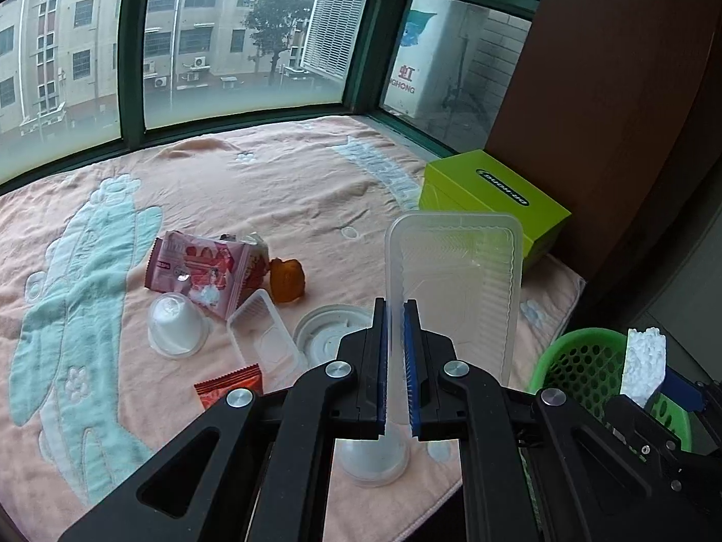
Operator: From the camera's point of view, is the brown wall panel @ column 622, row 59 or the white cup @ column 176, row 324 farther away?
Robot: the brown wall panel
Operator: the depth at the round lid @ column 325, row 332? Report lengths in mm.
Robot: approximately 304 mm
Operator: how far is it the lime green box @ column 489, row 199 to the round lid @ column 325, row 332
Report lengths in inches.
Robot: approximately 11.1 in
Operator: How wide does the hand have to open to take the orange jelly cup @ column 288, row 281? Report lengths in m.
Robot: approximately 0.039 m
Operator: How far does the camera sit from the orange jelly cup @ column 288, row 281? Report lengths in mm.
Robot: approximately 315 mm
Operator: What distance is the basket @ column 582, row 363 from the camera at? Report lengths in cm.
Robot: approximately 34.7 cm
